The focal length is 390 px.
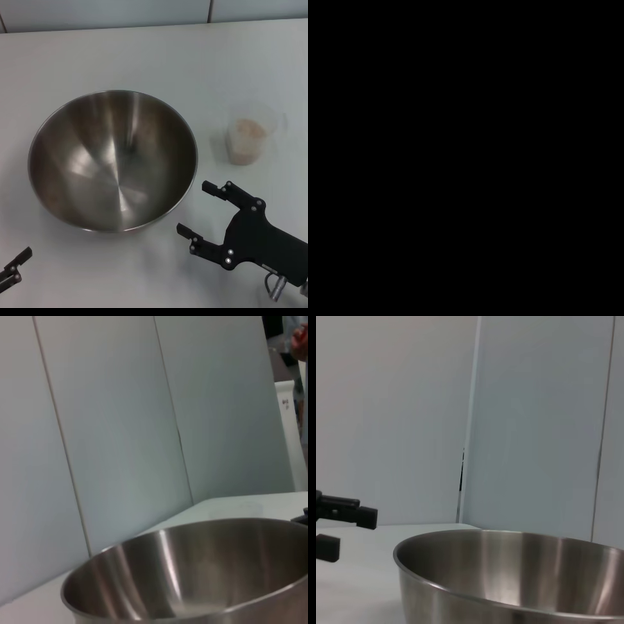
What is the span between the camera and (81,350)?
30.48 inches

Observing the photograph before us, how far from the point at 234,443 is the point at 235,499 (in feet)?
0.830

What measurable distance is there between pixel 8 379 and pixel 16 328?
9.7 cm

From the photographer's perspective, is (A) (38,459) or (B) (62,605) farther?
(A) (38,459)

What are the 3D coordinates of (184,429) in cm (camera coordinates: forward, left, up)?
(101.6, -7.8, 10.4)

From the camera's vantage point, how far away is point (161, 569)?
1.401ft

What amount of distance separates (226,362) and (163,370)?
11.46 inches

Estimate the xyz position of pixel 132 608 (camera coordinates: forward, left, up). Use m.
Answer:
(0.392, 0.022, -0.139)

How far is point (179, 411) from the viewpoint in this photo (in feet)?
3.308

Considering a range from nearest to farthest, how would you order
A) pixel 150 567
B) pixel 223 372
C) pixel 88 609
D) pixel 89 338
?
1. pixel 88 609
2. pixel 150 567
3. pixel 89 338
4. pixel 223 372

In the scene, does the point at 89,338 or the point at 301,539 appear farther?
the point at 89,338

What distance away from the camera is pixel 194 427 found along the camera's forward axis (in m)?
1.050

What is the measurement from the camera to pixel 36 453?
25.95 inches

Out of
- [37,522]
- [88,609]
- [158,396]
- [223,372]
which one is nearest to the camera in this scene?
[88,609]

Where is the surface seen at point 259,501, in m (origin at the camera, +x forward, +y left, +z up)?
(0.900, -0.237, -0.072)

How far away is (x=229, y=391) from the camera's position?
118.8 centimetres

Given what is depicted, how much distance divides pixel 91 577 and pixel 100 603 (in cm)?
2.5

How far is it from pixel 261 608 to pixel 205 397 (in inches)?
35.50

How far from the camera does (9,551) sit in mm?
599

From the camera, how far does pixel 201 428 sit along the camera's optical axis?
1.069 meters

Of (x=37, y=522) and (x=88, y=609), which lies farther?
(x=37, y=522)

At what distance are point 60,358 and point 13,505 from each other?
294mm

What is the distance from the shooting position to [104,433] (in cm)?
79.3
